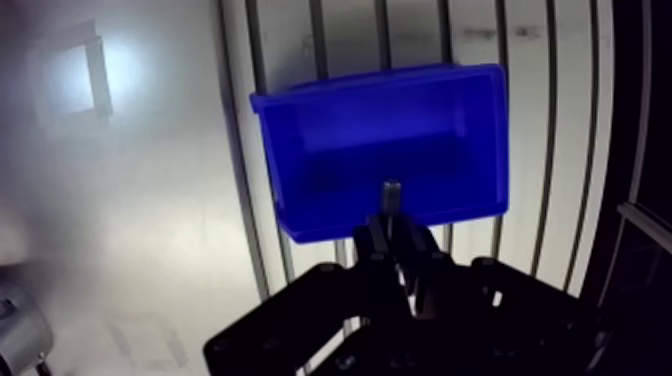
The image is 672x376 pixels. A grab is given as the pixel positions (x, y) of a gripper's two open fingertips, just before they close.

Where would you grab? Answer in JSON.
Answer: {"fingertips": [[368, 59], [374, 100]]}

